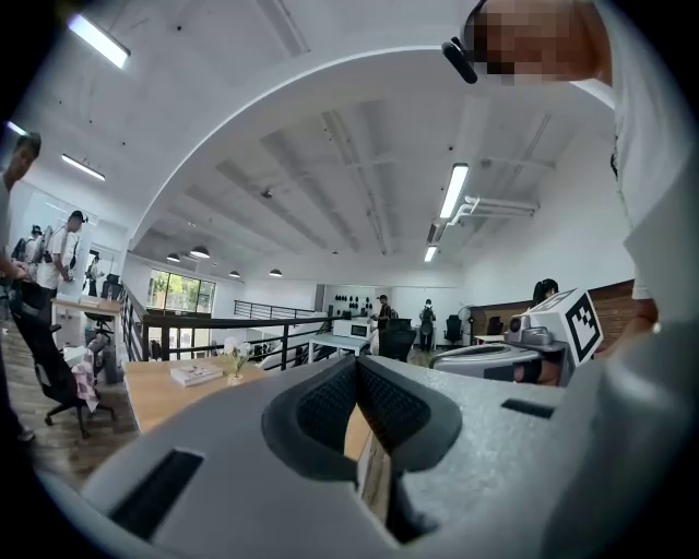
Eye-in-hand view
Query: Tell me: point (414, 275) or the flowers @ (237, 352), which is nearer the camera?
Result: The flowers @ (237, 352) is the nearer one.
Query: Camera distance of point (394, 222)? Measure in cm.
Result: Around 406.0 cm.
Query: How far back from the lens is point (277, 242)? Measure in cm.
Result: I'd say 611.2 cm.
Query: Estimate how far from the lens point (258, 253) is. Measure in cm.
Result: 692.8 cm from the camera.
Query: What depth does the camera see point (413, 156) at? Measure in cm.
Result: Estimated at 206.5 cm.
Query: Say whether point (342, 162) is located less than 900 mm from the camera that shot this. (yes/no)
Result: no
